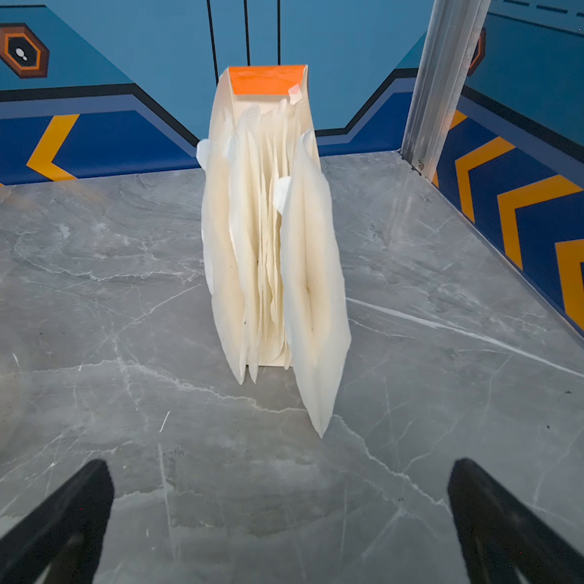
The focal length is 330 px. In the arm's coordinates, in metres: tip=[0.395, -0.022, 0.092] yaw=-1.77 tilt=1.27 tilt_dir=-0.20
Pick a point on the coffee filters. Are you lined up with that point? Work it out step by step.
Coffee filters: at (274, 230)
Spot straight below the gripper: (282, 545)
Offset right in the picture ~ -0.003 m
Offset up in the picture ~ 0.107 m
Picture right, in the arm's axes = (cos(yaw), sin(yaw)) = (cos(-1.77), sin(-1.77)) = (-0.198, -0.980)
Picture up, in the arm's axes = (-sin(yaw), cos(yaw)) = (0.980, -0.198)
Move = offset right * picture right + offset up * picture up = -0.003 * (-0.198, -0.980) + 0.107 * (0.980, -0.198) = (0.105, -0.018) m
Goal = tip + move = (0.395, -0.022) + (0.105, -0.018) = (0.500, -0.040) m
Distance to move = sqrt(0.105**2 + (-0.018)**2) = 0.107 m
Lined up (within 0.02 m)? 0.107 >= 0.02, so no
